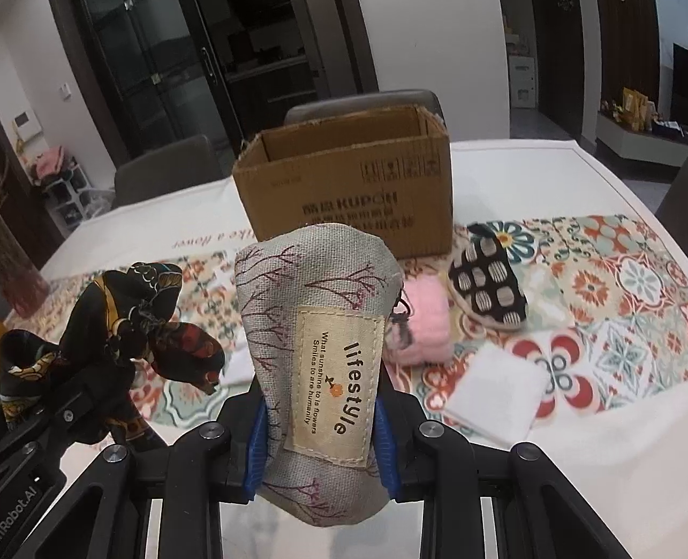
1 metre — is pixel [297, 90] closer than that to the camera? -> Nope.
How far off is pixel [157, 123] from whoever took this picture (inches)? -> 59.5 inches.
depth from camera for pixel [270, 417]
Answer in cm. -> 9.1 centimetres.
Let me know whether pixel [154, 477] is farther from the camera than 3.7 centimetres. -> Yep.
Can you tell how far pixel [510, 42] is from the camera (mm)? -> 2603 millimetres.
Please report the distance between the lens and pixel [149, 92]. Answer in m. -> 1.372 metres.
